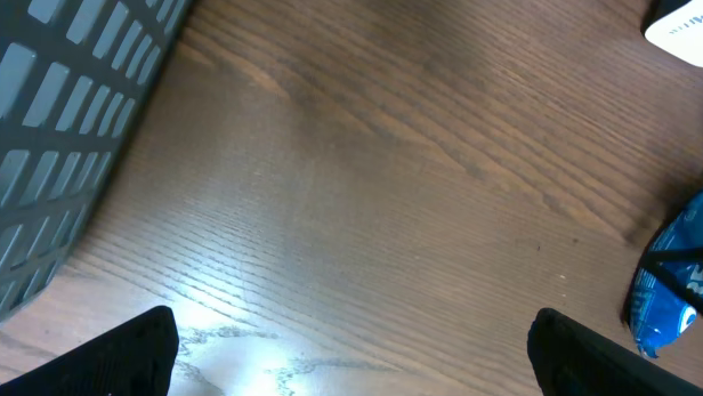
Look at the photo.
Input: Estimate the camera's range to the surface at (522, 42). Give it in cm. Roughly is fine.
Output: Approx. 33 cm
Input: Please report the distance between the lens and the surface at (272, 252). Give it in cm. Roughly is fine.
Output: Approx. 29 cm
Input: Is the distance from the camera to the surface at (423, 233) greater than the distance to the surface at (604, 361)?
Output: Yes
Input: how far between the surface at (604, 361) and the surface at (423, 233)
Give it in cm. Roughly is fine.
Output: Approx. 25 cm
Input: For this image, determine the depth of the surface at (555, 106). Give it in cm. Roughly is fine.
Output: Approx. 34 cm
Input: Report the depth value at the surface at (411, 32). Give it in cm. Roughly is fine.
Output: Approx. 31 cm
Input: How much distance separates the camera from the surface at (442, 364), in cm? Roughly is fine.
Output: Approx. 33 cm
